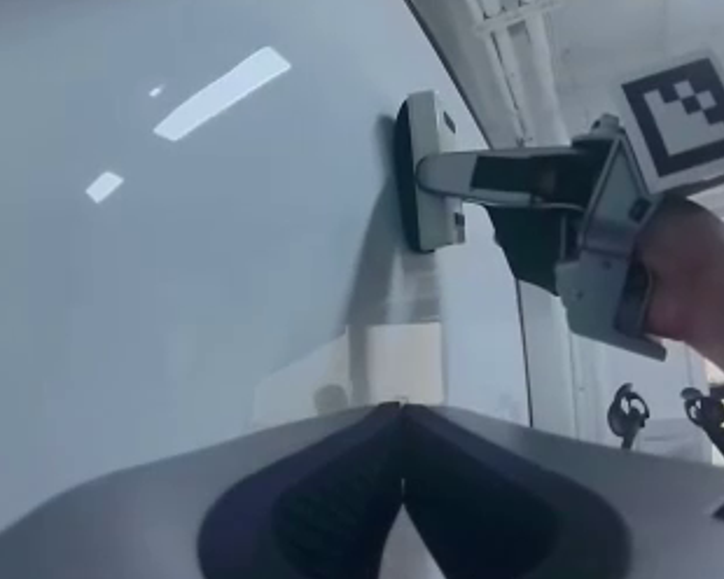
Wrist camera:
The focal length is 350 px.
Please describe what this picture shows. A gripper holds an eraser-like block against a glossy, pale whiteboard-like surface, while the dark fingers of another gripper are visible at the bottom of the view.
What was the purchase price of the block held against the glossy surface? The price cannot be determined from the photo.
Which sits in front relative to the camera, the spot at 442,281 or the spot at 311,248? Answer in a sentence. The spot at 311,248 is nearer.
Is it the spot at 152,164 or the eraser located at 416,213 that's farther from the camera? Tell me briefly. Probably the eraser located at 416,213.
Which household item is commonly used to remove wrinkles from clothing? A clothes iron
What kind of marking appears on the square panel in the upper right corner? It bears a blocky black-and-white pattern resembling a fiducial marker.
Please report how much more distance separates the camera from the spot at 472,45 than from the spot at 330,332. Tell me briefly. By about 170.9 cm.
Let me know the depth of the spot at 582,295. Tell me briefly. 18.5 cm from the camera.
